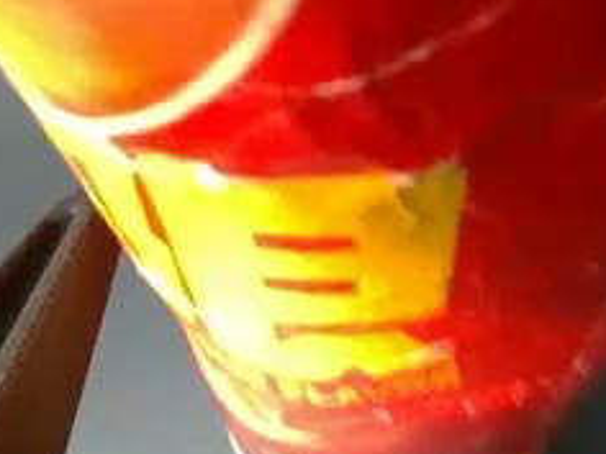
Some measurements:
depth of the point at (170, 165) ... 5.9 centimeters.
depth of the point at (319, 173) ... 5.6 centimeters.
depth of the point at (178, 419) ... 18.4 centimeters.
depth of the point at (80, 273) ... 10.7 centimeters.
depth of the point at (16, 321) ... 9.7 centimeters.
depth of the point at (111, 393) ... 18.8 centimeters.
